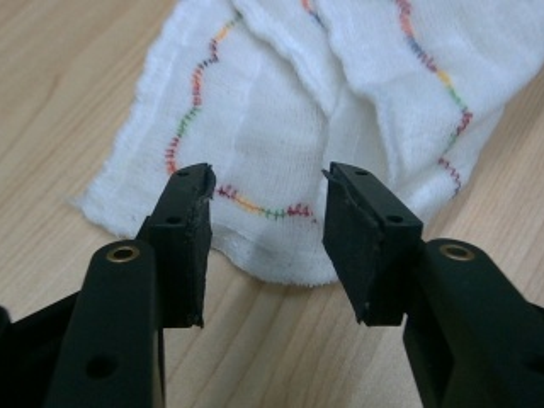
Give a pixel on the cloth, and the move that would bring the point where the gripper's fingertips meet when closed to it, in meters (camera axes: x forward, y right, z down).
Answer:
(293, 128), offset (0.046, 0.007, -0.034)

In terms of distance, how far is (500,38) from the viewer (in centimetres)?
15.1

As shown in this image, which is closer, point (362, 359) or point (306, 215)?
point (362, 359)

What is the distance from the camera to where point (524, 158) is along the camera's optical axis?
153 millimetres

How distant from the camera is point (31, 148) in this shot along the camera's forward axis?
15.5 cm

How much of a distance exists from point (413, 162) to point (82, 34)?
17.4 cm

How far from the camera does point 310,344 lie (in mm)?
124

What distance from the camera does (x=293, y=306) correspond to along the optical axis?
12.9cm

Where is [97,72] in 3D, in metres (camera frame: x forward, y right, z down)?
(0.173, -0.085, -0.064)

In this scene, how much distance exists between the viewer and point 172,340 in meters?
0.124

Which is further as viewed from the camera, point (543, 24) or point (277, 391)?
point (543, 24)

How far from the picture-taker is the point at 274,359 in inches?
4.79

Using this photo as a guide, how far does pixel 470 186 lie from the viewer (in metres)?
0.148

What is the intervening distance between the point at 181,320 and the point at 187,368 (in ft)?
0.157

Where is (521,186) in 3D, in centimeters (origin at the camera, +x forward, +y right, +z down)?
(14.8, 9.5, -0.7)

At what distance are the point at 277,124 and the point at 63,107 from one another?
0.327 ft

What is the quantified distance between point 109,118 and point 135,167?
30 mm
